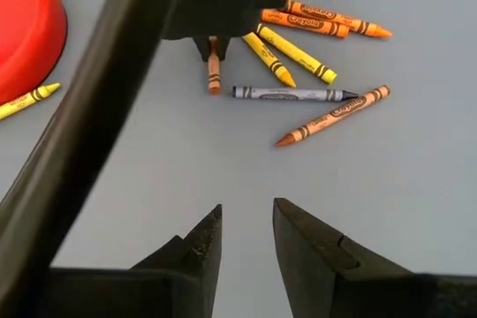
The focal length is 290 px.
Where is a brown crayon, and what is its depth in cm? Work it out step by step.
Pixel: (361, 102)
Endpoints: (276, 146), (389, 88)
Size in pixels = √((389 − 276)² + (146 − 88)²) = 127 px
Actual size ≈ 9.2 cm
Depth = focal length × actual size / size in pixels = 290 × 9.2 / 127 = 21.0 cm
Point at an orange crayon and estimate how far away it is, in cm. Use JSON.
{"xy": [275, 17], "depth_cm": 22.5}
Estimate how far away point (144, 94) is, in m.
0.220
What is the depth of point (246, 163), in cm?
20.1
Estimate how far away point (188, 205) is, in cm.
19.6
